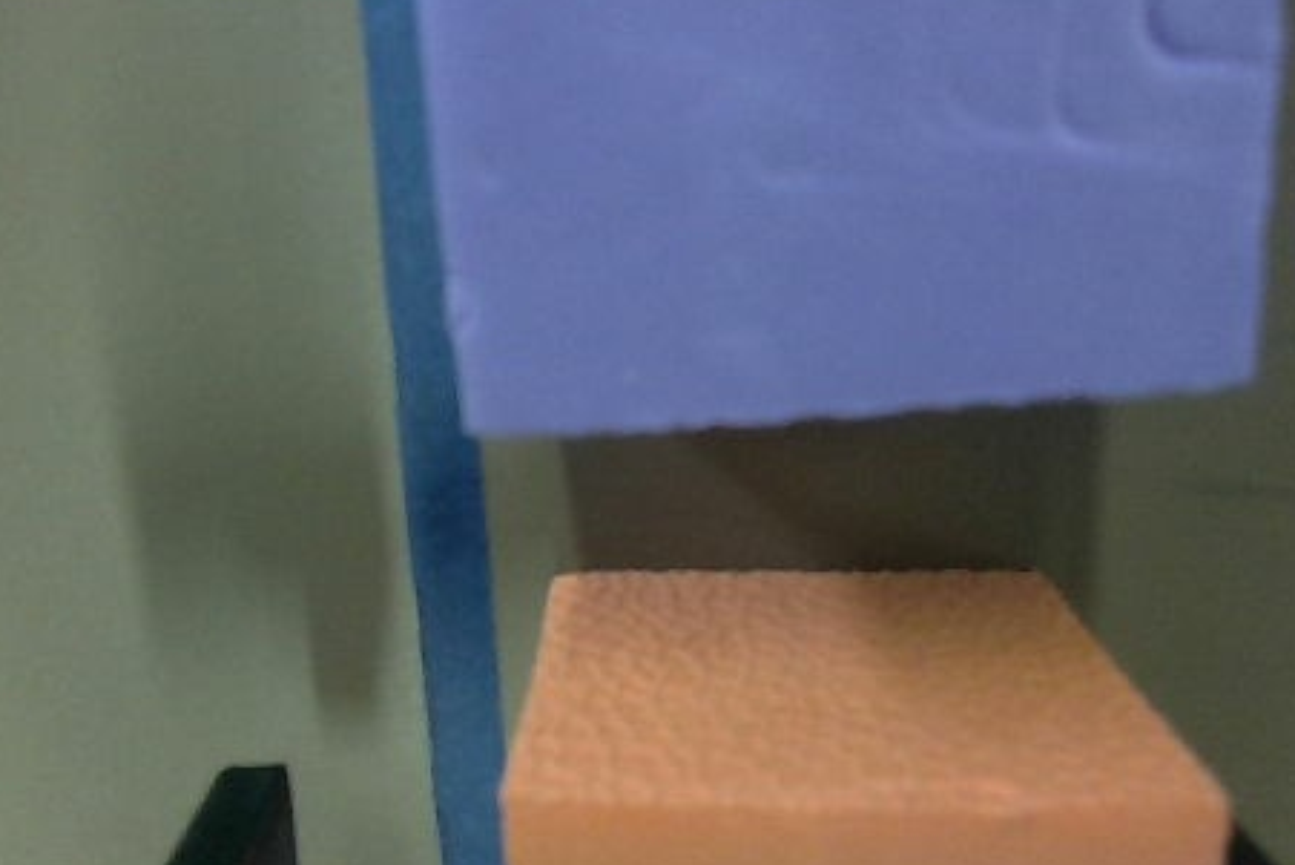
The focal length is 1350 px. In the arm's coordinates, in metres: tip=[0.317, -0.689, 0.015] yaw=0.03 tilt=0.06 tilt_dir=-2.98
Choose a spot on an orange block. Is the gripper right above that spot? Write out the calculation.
Orange block: pixel (868, 857)
Where the gripper would land: (697, 790)
Offset right in the picture ≈ 0.014 m
Offset up in the picture ≈ 0.018 m (as if seen from straight overhead; perspective puts the point's pixel below the landing spot)
Picture right, in the arm's axes = (cos(yaw), sin(yaw)) = (cos(0.03), sin(0.03)) = (1.000, 0.030)
Picture up, in the arm's axes = (-sin(yaw), cos(yaw)) = (-0.030, 1.000)
Move = offset right × picture right + offset up × picture up = 0.014 × (1.000, 0.030) + 0.018 × (-0.030, 1.000) = (0.013, 0.018) m
Goal = tip + move = (0.317, -0.689) + (0.013, 0.018) = (0.330, -0.671) m
Distance to move = √(0.013² + 0.018²) = 0.022 m
Lined up (within 0.02 m)? 0.022 ≥ 0.02, so no
